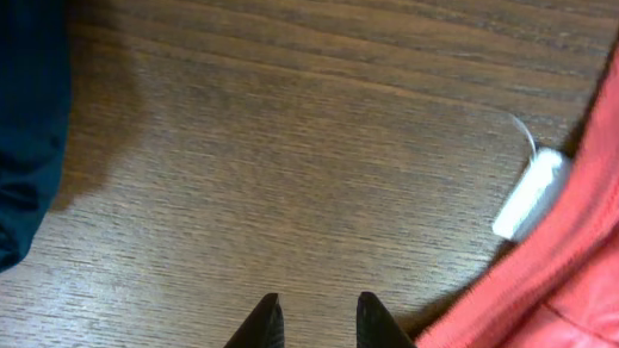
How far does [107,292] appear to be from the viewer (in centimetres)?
15.3

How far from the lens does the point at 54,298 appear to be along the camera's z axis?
15.6 cm

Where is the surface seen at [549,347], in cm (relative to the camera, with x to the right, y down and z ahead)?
(9.3, 6.7, 14.5)

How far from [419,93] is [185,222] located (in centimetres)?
9.2

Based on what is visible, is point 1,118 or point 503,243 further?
point 503,243

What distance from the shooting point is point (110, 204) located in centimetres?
14.1

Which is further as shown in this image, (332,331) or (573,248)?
(332,331)

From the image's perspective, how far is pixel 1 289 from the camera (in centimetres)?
15.7

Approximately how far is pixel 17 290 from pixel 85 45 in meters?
0.10

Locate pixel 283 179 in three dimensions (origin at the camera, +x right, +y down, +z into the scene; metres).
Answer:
(-0.009, 0.002, 0.133)

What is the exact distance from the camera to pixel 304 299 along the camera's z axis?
0.15 metres

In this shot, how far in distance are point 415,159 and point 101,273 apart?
125mm

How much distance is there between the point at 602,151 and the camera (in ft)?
0.38

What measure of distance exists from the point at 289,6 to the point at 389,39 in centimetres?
3.1

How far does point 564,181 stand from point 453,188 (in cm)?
3.7

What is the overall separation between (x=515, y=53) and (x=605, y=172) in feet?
0.16

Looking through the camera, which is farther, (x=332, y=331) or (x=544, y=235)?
(x=332, y=331)

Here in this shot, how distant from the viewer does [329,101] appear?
12.3cm

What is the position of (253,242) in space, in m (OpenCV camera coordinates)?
(-0.020, 0.025, 0.141)

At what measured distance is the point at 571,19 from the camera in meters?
0.11

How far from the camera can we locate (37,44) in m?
0.11
